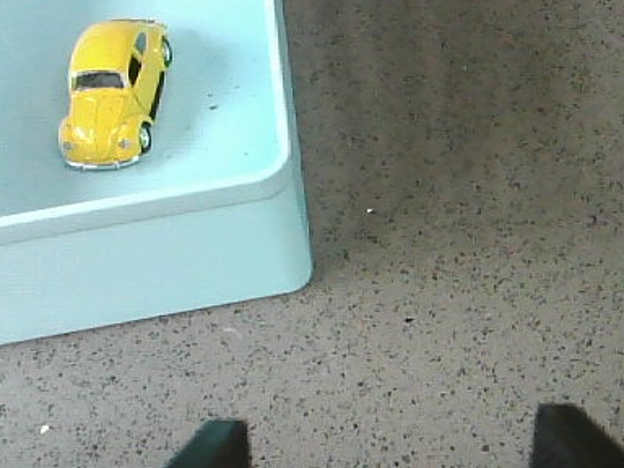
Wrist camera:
Lengthwise, the yellow beetle comes in at around 8.9 cm.
Of the yellow beetle and the blue box, the one nearer the lens is the blue box.
